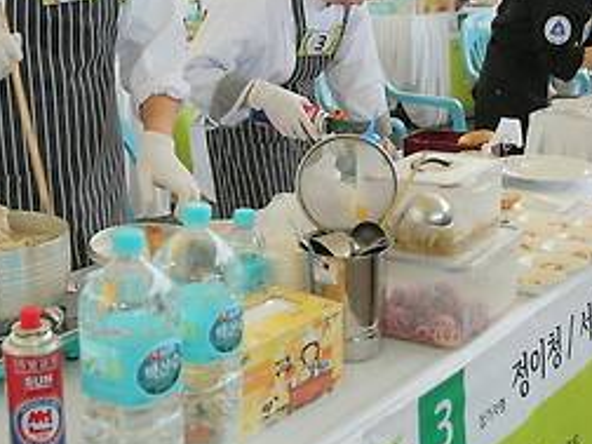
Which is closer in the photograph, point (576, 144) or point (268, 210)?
point (268, 210)

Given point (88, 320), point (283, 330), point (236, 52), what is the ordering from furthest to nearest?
1. point (236, 52)
2. point (283, 330)
3. point (88, 320)

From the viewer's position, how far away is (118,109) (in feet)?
6.62

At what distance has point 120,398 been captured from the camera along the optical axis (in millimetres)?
982

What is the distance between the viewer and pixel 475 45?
19.5ft

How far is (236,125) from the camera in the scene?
2451mm

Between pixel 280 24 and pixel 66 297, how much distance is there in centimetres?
112

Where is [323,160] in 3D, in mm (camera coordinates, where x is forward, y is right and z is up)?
(1424, 38, 88)

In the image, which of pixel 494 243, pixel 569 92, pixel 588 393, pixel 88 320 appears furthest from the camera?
pixel 569 92

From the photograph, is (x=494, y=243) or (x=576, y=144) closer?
(x=494, y=243)

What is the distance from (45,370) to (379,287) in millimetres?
545

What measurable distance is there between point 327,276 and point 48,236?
1.27ft

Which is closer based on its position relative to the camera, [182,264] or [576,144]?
[182,264]

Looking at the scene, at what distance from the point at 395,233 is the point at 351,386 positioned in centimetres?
27

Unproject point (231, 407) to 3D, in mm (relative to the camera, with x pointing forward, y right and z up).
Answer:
(1118, -73, -203)

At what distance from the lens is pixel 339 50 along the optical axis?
2.52 meters

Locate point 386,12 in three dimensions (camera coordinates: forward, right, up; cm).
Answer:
(645, 59, 137)

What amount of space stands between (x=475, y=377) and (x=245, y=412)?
17.0 inches

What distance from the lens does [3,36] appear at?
1.54m

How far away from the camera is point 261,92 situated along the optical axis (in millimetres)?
2234

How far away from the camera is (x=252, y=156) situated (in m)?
2.45

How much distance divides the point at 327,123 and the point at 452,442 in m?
0.82

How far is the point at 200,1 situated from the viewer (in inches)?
256
